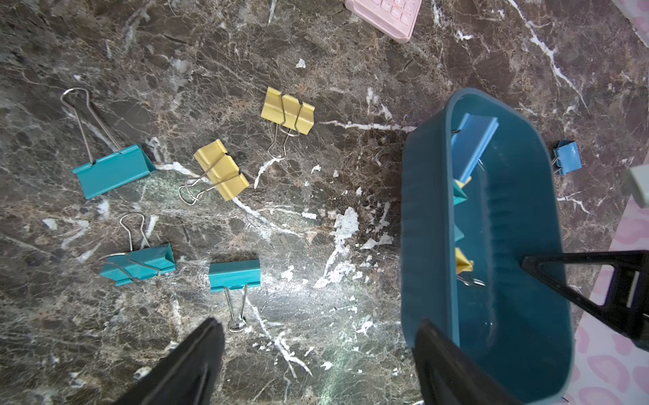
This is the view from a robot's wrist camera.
- How far must the end effector travel sideways and vertically to aim directly at the yellow binder clip at (228, 180)?
(1) right: 83 mm / up: 8 mm
(2) left: 83 mm / up: 8 mm
- 2
- Give the fingertip-relative position of the teal clip at (120, 167), gripper frame.
(1) right: 164 mm / down: 27 mm / forward: 119 mm
(2) right: 164 mm / up: 27 mm / forward: 119 mm
(3) left: 164 mm / down: 27 mm / forward: 119 mm
(4) left: 164 mm / up: 27 mm / forward: 119 mm
- 4
- How far forward of the tool tip is the yellow binder clip at (228, 180), along the tool axis?
(1) 138 mm
(2) 264 mm
(3) 972 mm
(4) 507 mm
- 1
